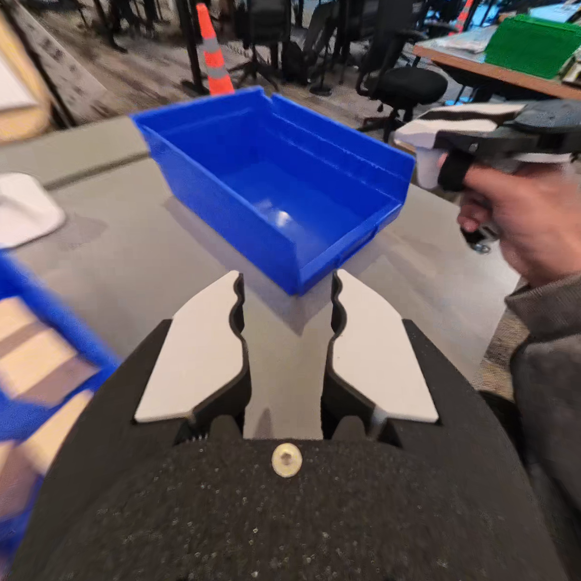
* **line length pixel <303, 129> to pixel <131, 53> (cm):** 421.3
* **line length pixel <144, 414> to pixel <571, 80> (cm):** 160.6
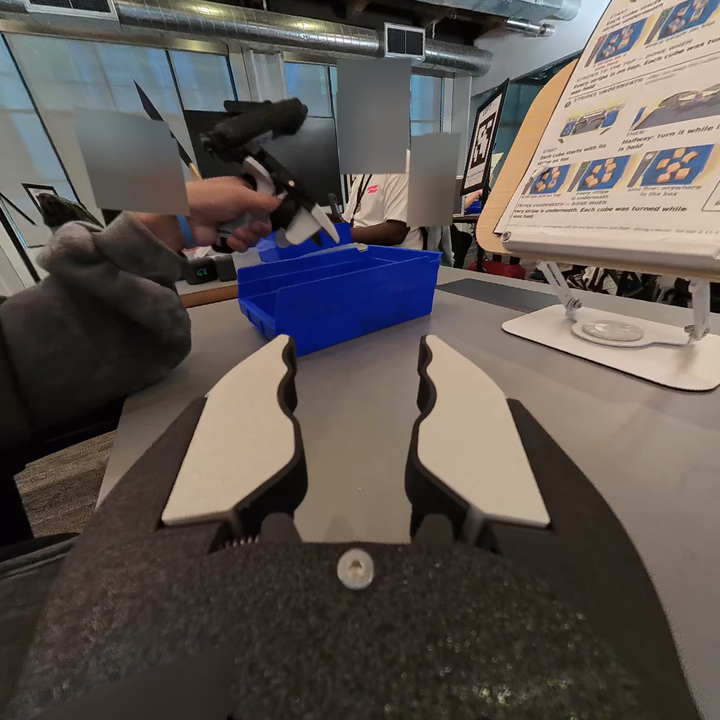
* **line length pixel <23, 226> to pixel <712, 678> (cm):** 582.1
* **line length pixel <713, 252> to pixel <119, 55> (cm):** 577.9
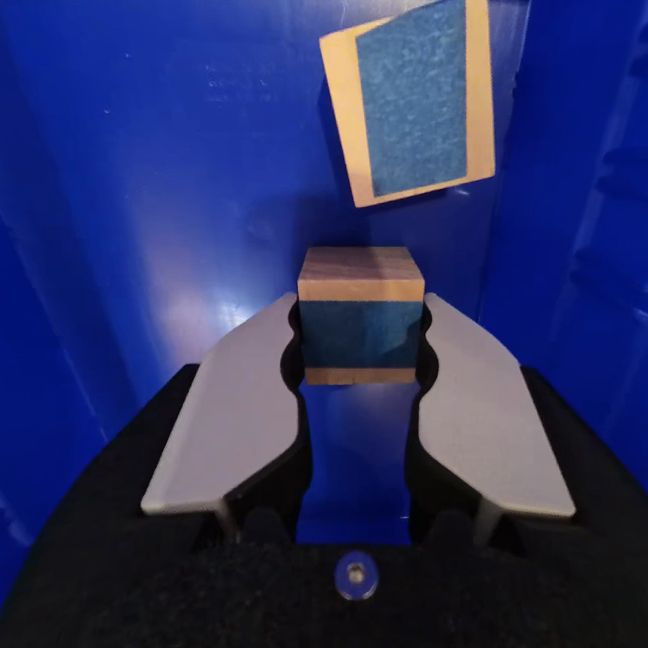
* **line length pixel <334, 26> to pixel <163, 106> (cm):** 6.1
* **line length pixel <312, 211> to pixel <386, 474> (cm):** 15.0
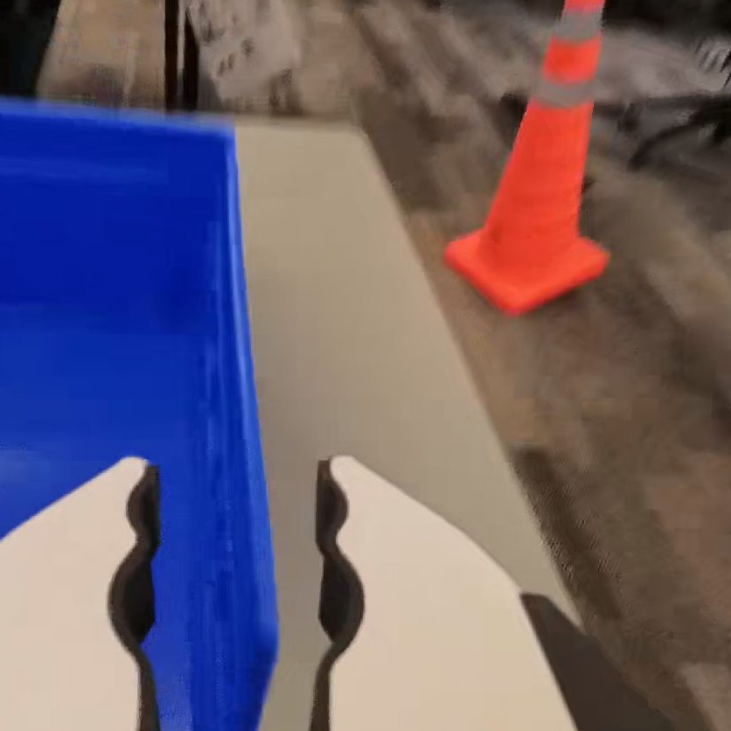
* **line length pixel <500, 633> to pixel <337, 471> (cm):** 4.2
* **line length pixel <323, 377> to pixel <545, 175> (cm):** 155.1
